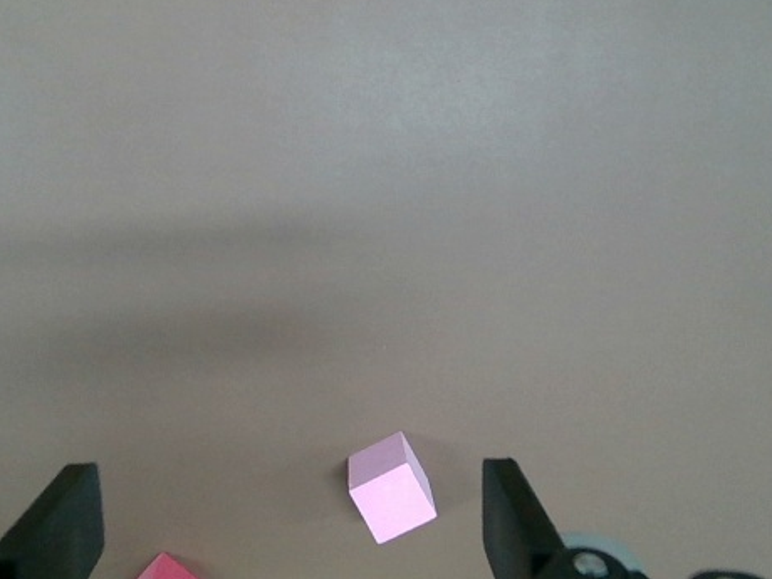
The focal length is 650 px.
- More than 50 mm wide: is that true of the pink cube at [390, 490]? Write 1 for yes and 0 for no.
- 1
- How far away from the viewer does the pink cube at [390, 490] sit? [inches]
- About 22.7 in
